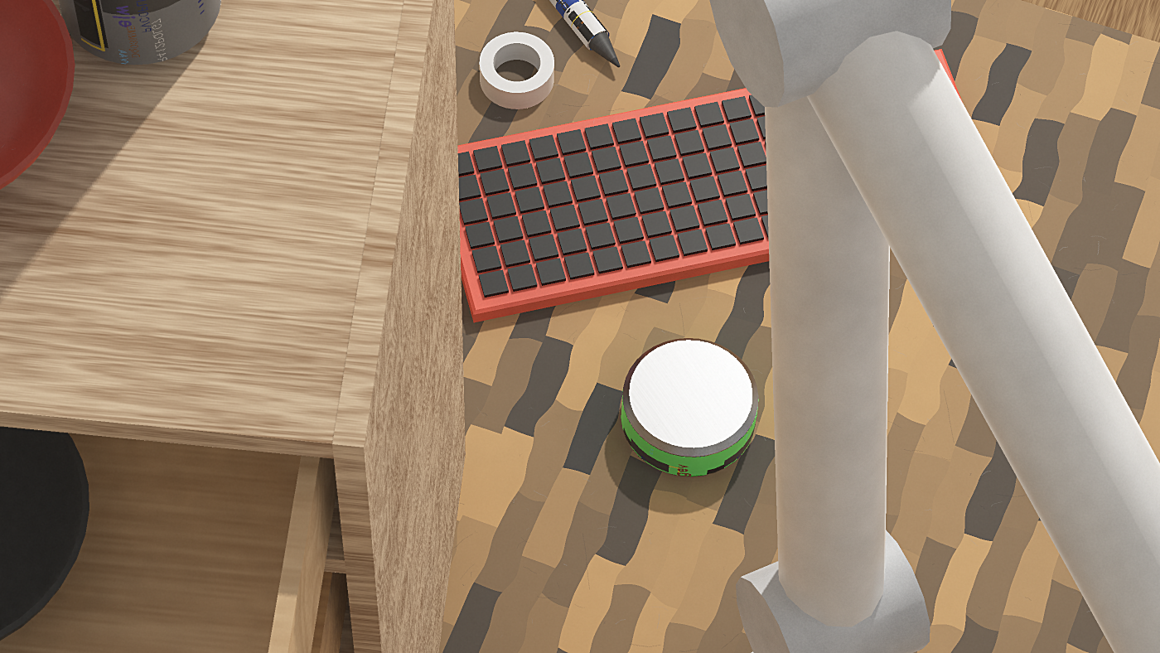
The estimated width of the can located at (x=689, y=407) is 0.08m.
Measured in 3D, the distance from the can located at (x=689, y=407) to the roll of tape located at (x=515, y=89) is 0.27m.
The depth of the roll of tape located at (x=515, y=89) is 1.98m.
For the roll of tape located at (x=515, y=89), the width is 0.05m.
